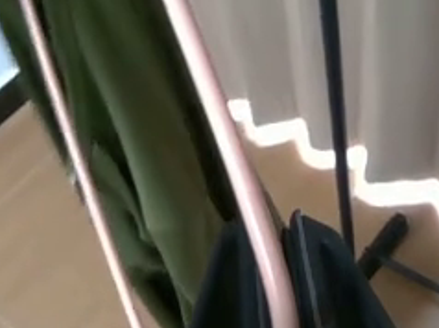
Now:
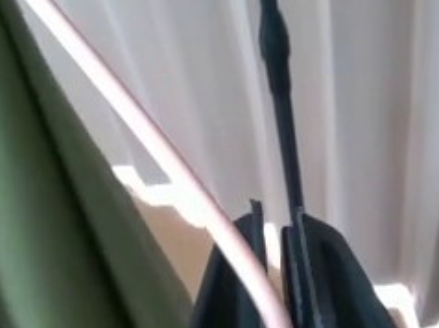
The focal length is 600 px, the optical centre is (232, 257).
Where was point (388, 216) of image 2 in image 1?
[429, 100]
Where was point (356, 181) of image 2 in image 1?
[397, 61]
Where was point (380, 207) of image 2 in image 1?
[421, 90]
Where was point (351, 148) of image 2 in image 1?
[393, 22]
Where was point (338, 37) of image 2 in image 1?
out of view
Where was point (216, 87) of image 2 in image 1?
out of view
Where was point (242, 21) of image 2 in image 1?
out of view
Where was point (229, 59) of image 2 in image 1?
out of view
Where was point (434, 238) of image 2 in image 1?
out of view
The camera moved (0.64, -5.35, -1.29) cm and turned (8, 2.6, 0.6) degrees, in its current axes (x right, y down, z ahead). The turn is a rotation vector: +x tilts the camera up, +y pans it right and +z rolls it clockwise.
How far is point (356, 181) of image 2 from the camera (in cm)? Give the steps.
In image 1: (397, 61)
Lens distortion: small
Without the rotation = (397, 61) rotated by (-8, -2.6, -0.6) degrees = (361, 150)
Disparity in y = 150 - 181 = -31 px
Pixels from centre = 150 - 257 = -107 px
Depth = (focal length · move down - pixels from centre · move ahead) / disparity = (600 · (-5.35) - (-107) · (-1.29)) / (-31) = (-3210 - 138.03) / (-31) = -3348.03 / (-31) = 108.0 cm
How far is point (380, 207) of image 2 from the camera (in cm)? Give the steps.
In image 1: (421, 90)
Lens distortion: small
Without the rotation = (421, 90) rotated by (-8, -2.6, -0.6) degrees = (385, 177)
Disparity in y = 177 - 207 = -30 px
Pixels from centre = 177 - 257 = -80 px
Depth = (focal length · move down - pixels from centre · move ahead) / disparity = (600 · (-5.35) - (-80) · (-1.29)) / (-30) = (-3210 - 103.2) / (-30) = -3313.2 / (-30) = 110.4 cm
